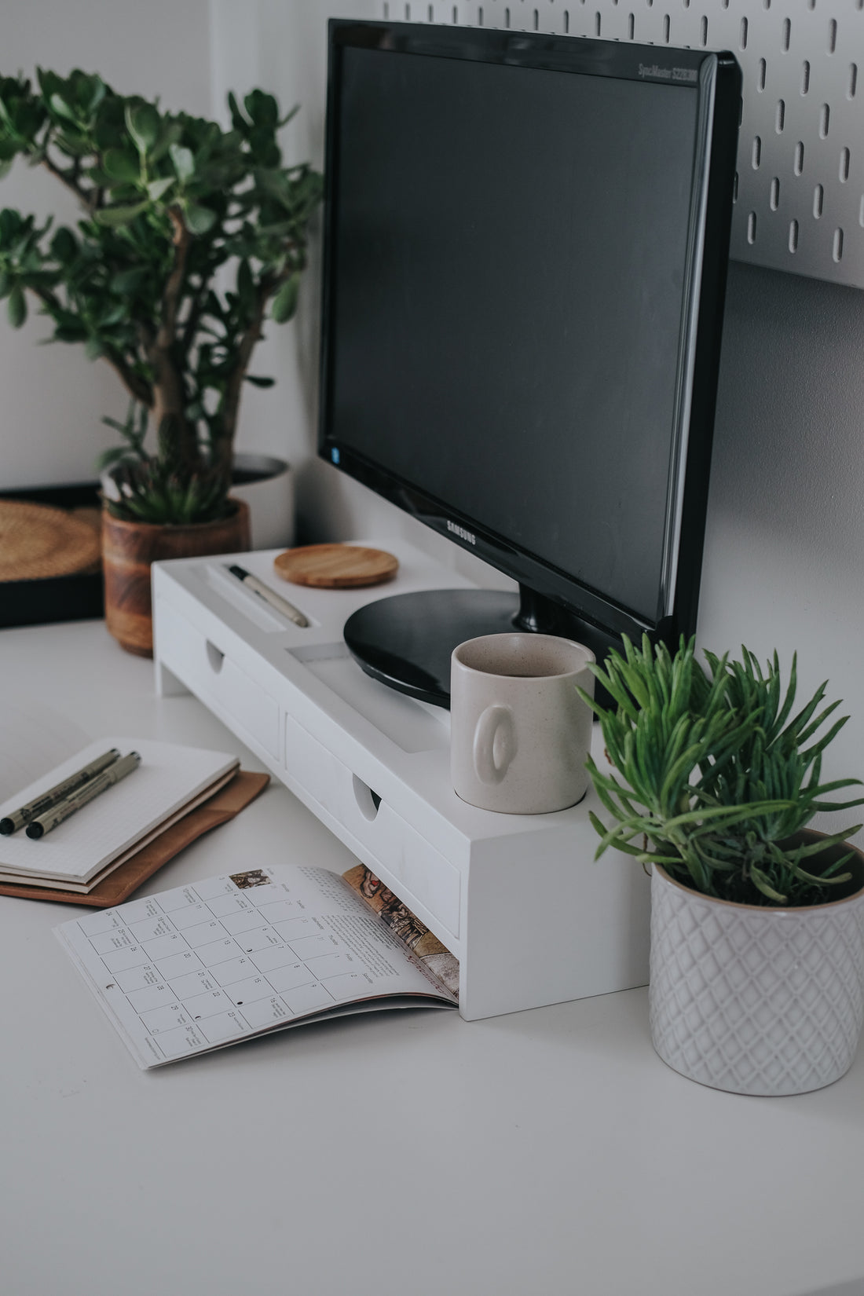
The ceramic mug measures 0.07 m across.
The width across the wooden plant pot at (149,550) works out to 0.12 m.
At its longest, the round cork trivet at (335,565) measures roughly 0.09 m.
